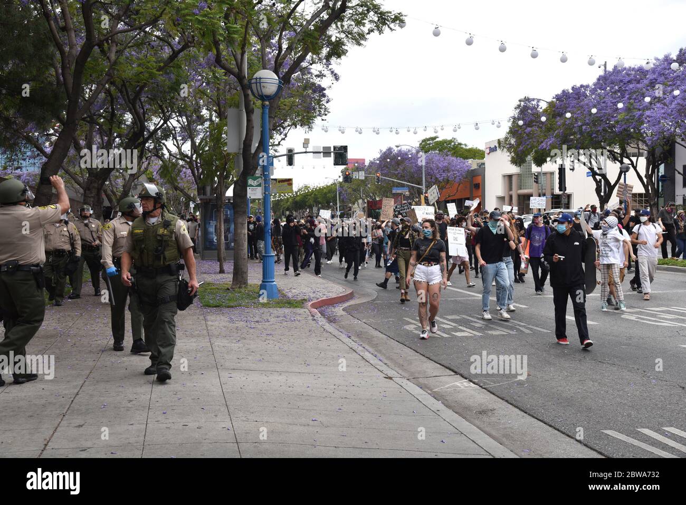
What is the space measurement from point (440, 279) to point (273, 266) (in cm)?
478

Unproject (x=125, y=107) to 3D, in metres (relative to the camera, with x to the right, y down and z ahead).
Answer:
(-7.51, -4.99, 23.45)

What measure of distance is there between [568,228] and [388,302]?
18.9ft

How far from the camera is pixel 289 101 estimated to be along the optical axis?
2506cm

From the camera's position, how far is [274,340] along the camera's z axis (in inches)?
369

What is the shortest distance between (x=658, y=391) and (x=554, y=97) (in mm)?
33908

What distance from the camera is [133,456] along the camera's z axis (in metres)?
4.30

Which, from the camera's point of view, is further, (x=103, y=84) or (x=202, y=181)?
(x=202, y=181)

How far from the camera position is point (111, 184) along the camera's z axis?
110ft

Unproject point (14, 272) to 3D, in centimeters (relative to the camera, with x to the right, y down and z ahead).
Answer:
(-303, 18, 627)

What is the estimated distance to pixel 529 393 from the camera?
22.5 ft

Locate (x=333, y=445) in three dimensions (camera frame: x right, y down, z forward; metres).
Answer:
(-0.07, 1.37, 4.82)

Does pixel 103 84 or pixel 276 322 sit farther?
pixel 103 84

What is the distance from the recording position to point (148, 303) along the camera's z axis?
22.1 feet

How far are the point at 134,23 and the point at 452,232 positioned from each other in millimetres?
9351

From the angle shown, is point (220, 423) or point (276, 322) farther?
point (276, 322)

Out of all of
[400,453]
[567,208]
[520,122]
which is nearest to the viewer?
[400,453]

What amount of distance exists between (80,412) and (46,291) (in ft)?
31.2

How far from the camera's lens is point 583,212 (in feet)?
69.1

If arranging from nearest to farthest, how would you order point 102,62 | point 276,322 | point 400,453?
point 400,453 → point 276,322 → point 102,62

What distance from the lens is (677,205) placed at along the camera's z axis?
37219 mm

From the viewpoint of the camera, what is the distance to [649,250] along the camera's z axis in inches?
553

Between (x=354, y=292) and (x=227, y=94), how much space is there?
11.0 metres
